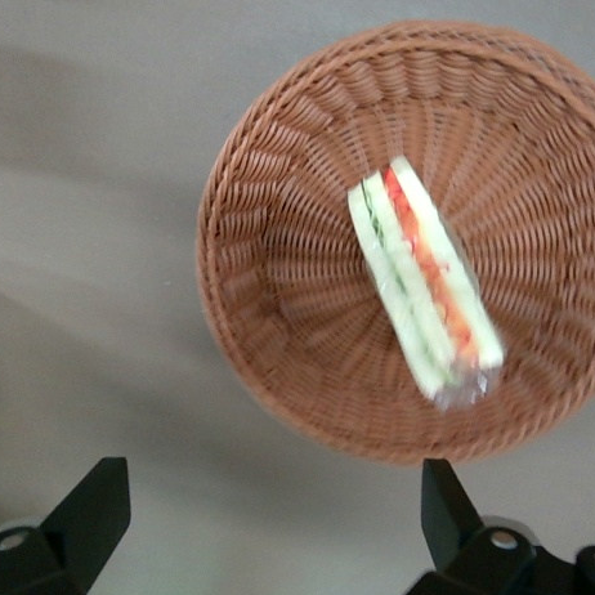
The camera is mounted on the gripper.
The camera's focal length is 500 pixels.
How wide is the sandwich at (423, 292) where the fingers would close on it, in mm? around 53 mm
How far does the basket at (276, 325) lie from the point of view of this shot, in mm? around 392 mm
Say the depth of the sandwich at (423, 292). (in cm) around 27.8 cm
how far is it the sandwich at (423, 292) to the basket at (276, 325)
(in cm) around 14.7 cm
